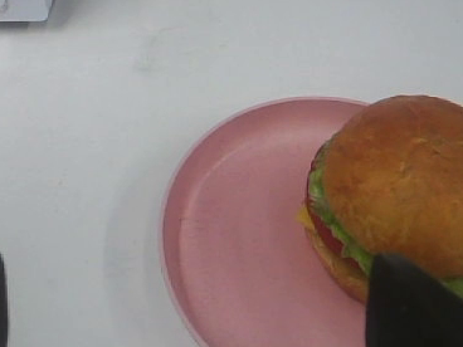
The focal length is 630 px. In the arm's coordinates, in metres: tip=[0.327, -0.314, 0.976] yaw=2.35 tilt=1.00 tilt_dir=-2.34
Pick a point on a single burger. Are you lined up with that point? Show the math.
Single burger: pixel (422, 195)
Spot straight below the gripper: below the image
Error right in the image ≈ 0.109 m
Error up in the image ≈ 0.103 m
Image right, in the arm's axes = (cos(yaw), sin(yaw)) = (cos(2.35), sin(2.35)) = (-0.703, 0.711)
Image up, in the arm's axes = (-sin(yaw), cos(yaw)) = (-0.711, -0.703)
Move = error right × image right + error up × image up = 0.109 × (-0.703, 0.711) + 0.103 × (-0.711, -0.703) = (-0.150, 0.005) m
New position = tip + move = (0.327, -0.314) + (-0.150, 0.005) = (0.177, -0.309) m
Distance to move = √((-0.150)² + 0.005²) = 0.150 m
Lined up (within 0.02 m)? 0.150 ≥ 0.02, so no
